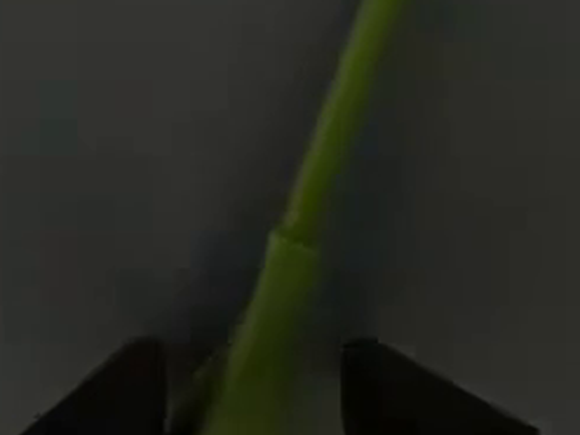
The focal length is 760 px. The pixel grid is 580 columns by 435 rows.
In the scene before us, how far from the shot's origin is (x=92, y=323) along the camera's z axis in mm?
114

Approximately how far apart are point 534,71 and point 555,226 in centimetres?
2.4

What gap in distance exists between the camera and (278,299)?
11.5 cm

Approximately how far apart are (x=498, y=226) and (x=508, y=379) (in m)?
0.027

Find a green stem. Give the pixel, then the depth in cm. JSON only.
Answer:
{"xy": [344, 97], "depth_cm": 10.9}

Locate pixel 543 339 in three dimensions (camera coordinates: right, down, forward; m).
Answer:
(0.040, 0.020, 0.127)

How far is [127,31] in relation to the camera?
0.101 metres

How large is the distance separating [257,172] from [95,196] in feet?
0.078

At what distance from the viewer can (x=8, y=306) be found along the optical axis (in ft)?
0.365

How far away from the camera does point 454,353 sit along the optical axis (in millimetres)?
125

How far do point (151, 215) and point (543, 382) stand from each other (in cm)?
7.0

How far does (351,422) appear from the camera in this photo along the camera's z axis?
0.104 m

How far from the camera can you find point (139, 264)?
0.368ft

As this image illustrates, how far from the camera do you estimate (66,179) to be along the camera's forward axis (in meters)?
0.106

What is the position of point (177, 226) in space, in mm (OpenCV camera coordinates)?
(-17, 1, 111)
